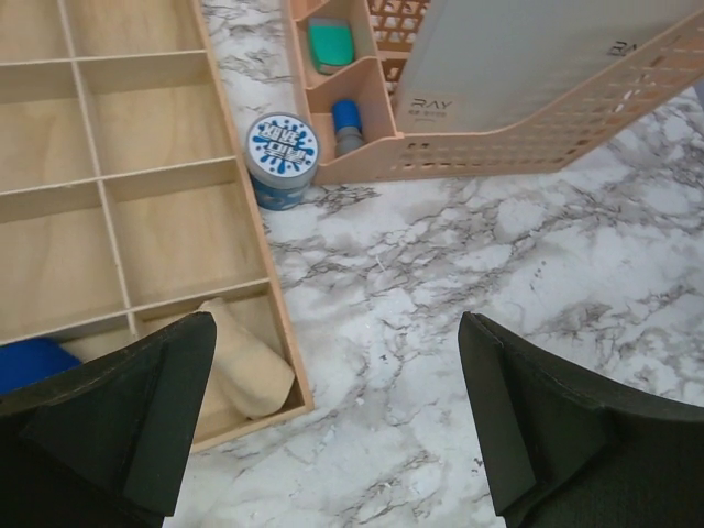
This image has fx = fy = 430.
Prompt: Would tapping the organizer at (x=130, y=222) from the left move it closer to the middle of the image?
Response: Yes.

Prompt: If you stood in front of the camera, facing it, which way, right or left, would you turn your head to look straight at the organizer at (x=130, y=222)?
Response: Right.

